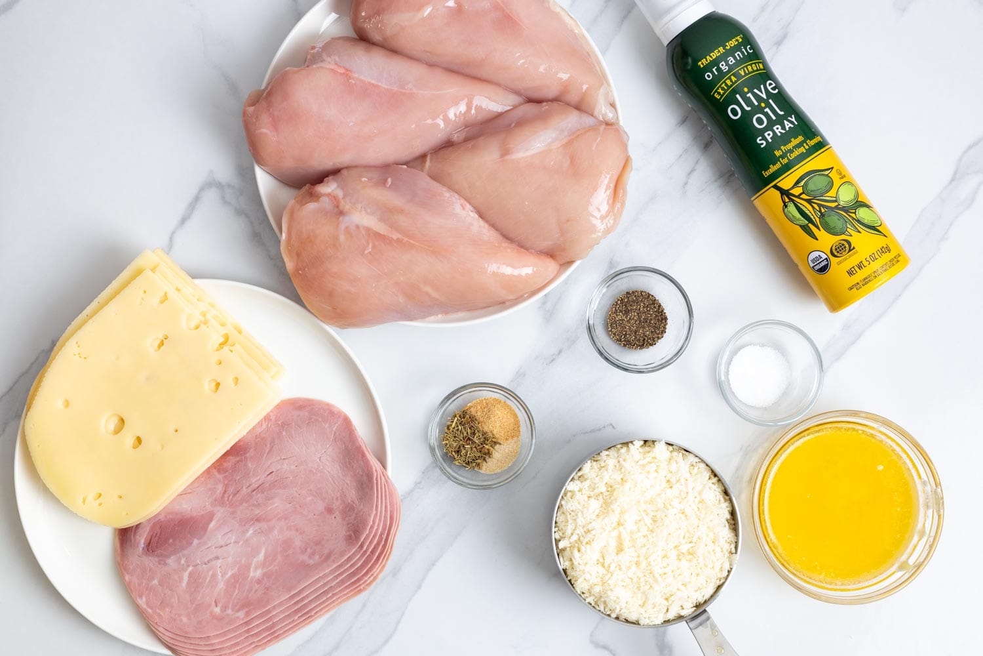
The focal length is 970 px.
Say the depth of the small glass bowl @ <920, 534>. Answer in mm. 542
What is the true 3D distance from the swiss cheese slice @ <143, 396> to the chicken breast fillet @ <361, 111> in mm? 187
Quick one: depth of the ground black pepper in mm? 548
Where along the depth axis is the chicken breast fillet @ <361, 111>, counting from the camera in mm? 498
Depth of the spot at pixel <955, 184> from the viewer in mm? 564
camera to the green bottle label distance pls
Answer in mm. 520
